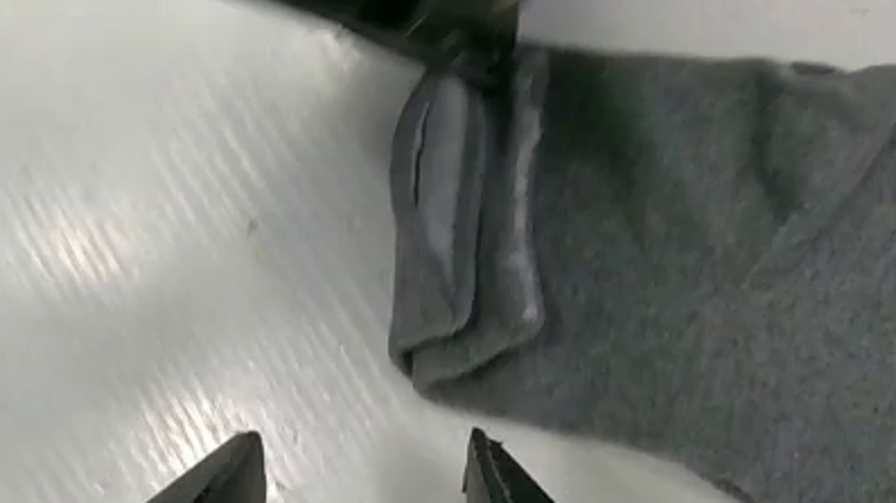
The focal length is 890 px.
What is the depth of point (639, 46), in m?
0.21
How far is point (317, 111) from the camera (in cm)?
21.2
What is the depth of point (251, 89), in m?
0.21
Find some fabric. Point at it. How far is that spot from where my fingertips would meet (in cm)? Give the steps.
Where the fingertips would meet: pixel (361, 460), depth ≈ 14.9 cm
Fabric: pixel (784, 303), depth ≈ 19.7 cm
Ahead = object depth - fingertip depth = 19.7 - 14.9 = 4.8 cm
Right of the fingertips ≈ 9.2 cm
Down from the fingertips ≈ -2.9 cm
Total distance = √(ahead² + right² + down²) = √(4.8² + 9.2² + (-2.9)²) = 10.8 cm
